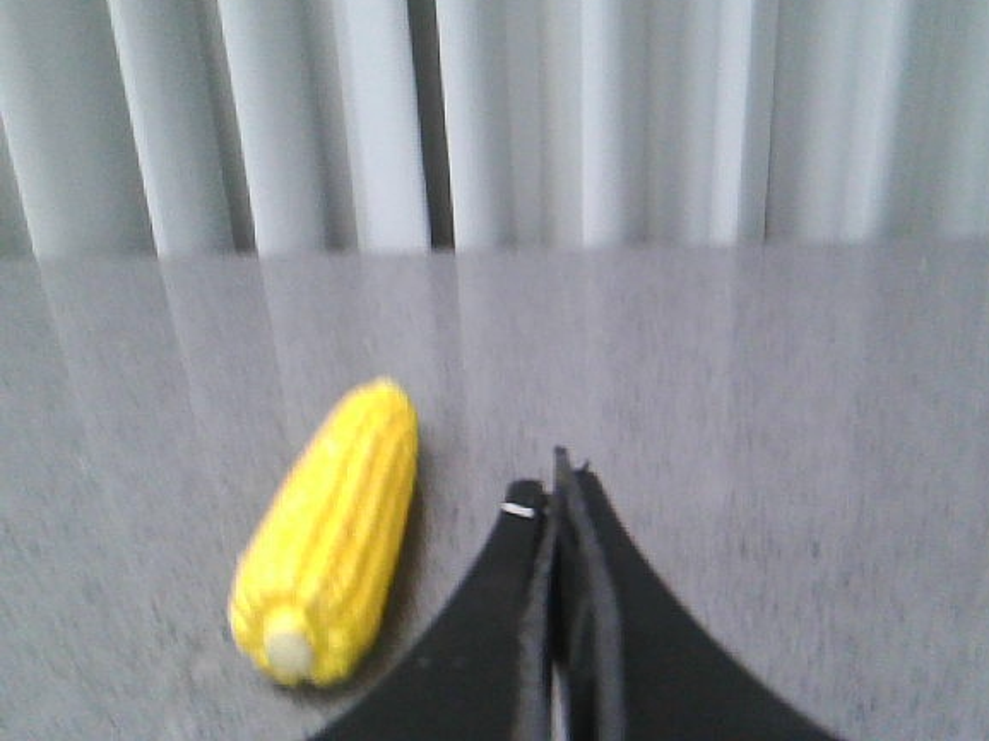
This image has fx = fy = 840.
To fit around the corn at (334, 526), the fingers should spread 52 millimetres.
